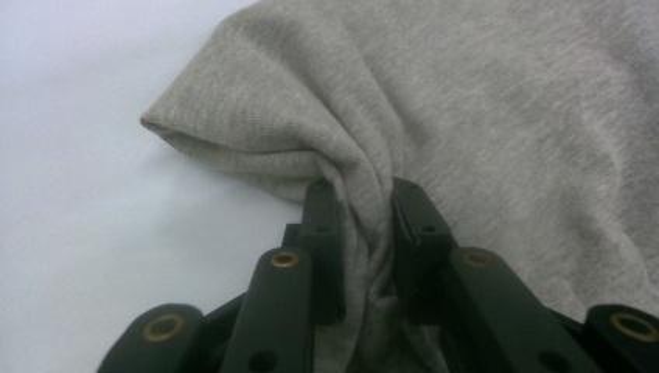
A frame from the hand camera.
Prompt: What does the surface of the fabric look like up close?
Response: It has a fine, mottled knit texture with soft folds.

Prompt: How far away from the viewer does the grey cloth at <373, 226> sit in inches? Round it. Spell it out.
Response: three inches

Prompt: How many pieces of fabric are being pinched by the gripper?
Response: Just one

Prompt: Depth to the surface at <291, 97>, please. In inches, please. Round it. Spell it out.
Response: three inches

Prompt: What's the camera's distance to the surface at <278, 191> in inches? Round it. Spell it out.
Response: four inches

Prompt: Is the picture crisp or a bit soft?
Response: A bit soft and grainy

Prompt: please estimate depth for the surface at <108, 303>
In inches, please. Round it. Spell it out.
Response: four inches

